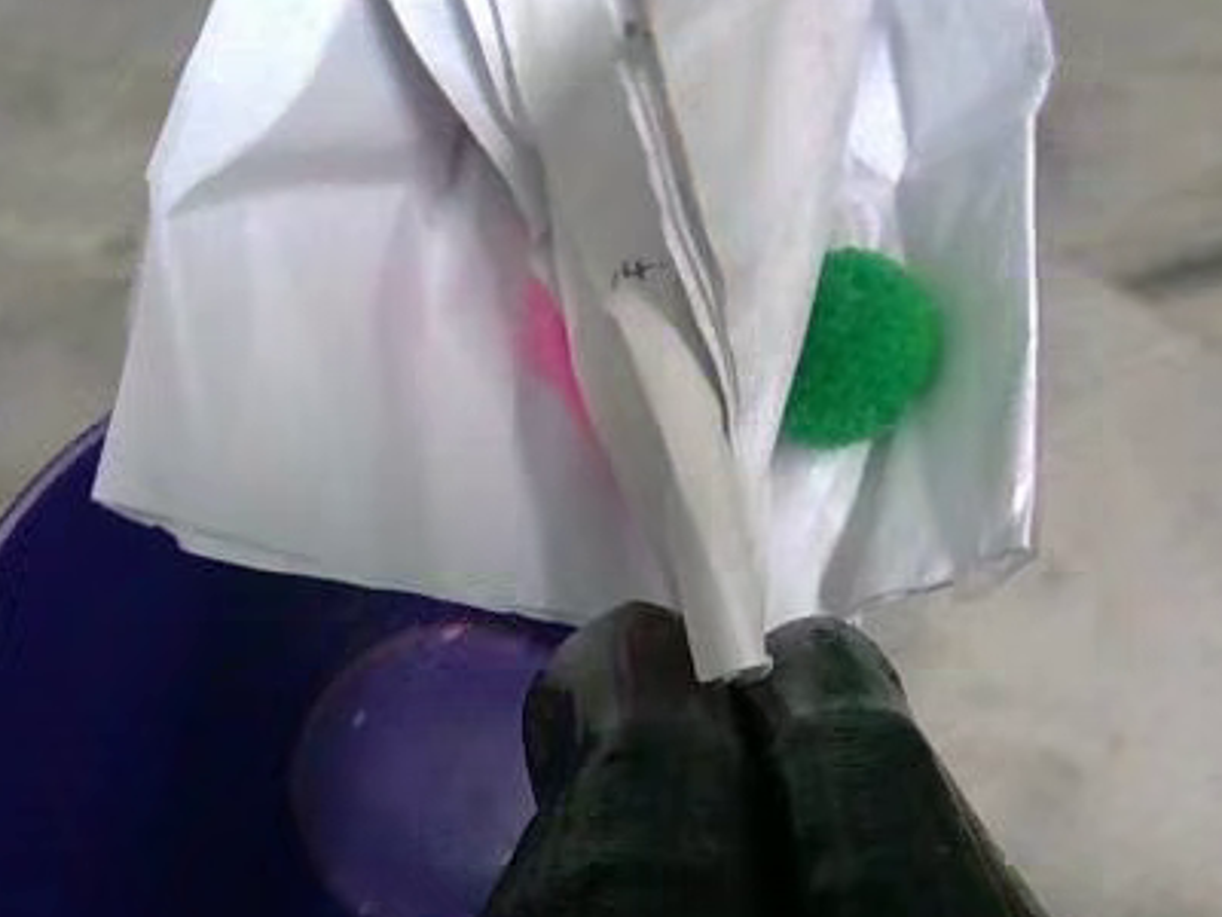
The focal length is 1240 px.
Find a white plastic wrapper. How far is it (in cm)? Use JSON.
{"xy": [820, 123], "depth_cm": 11.0}
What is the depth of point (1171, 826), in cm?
67.9
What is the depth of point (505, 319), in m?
0.118
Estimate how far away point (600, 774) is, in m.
0.069
